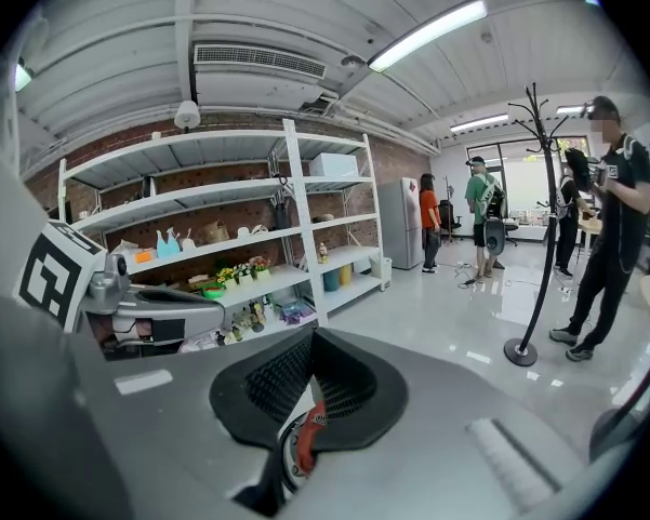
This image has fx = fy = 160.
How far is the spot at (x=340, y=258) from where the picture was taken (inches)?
65.0 inches
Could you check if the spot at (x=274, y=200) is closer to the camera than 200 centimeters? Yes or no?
Yes
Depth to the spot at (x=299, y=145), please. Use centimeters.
134.0 centimeters
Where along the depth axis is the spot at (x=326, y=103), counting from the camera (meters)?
1.540 meters
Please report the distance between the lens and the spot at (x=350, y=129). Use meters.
2.174 meters
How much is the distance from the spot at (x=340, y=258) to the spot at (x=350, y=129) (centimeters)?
216.9 centimeters
